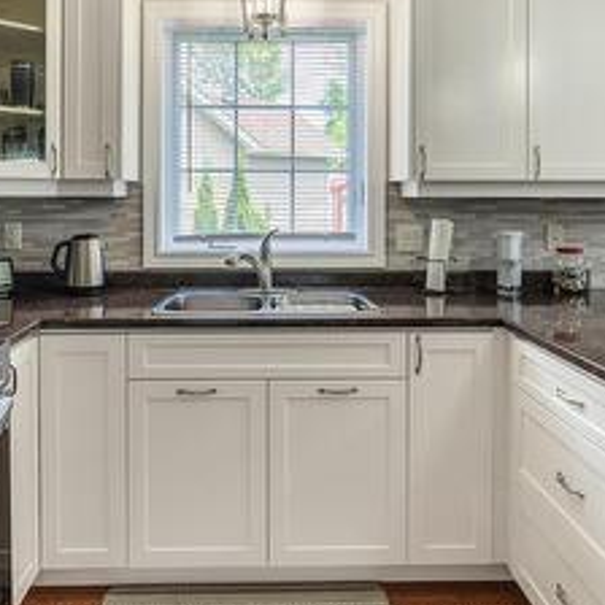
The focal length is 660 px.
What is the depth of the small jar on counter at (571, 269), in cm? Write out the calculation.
Edge pixels: (571, 243), (571, 295)
Real size ≈ 19.6 cm
Size in pixels = 295 − 243 = 52 px
Depth = focal length × real size / size in pixels = 660 × 19.6 / 52 = 248.8 cm
